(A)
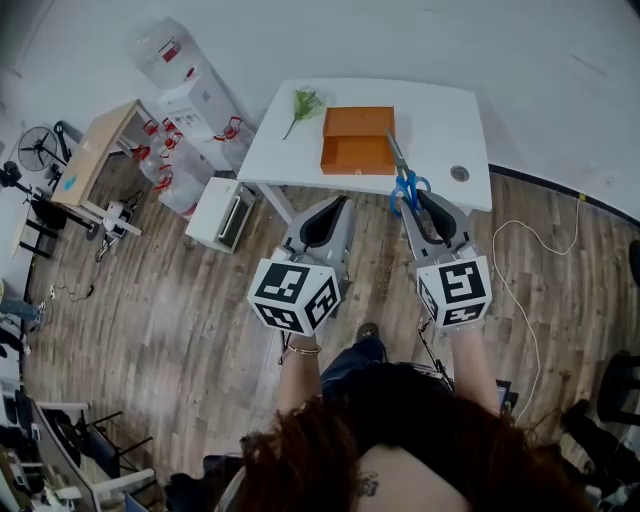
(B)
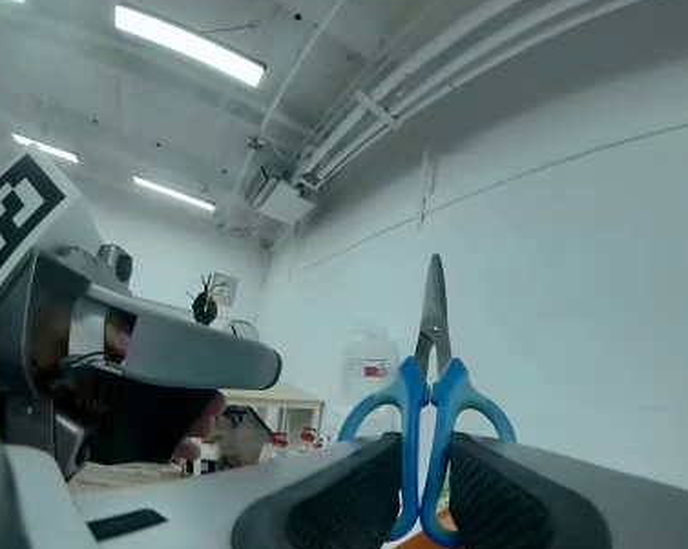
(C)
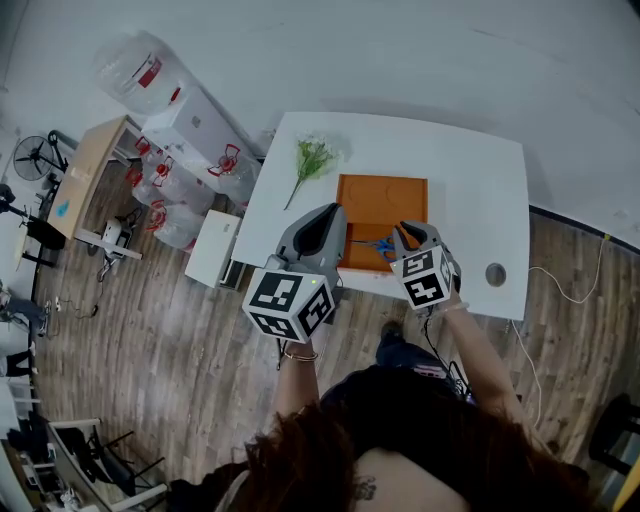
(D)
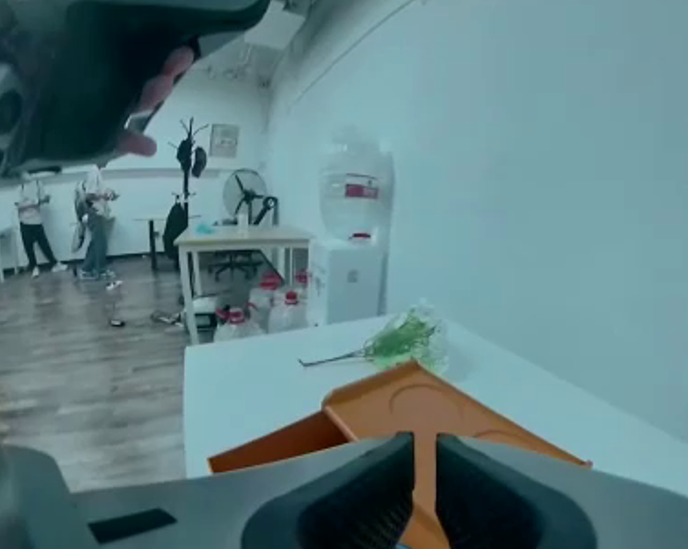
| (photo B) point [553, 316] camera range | 2.9 ft |
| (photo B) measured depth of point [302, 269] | 12.3 ft |
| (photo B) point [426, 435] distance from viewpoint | 4.1 ft |
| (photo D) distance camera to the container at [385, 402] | 0.9 ft |
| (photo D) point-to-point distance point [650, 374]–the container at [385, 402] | 2.0 ft |
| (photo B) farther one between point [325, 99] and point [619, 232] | point [325, 99] |
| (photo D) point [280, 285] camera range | 6.3 ft |
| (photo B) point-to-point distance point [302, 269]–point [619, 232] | 11.2 ft |
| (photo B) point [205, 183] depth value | 14.2 ft |
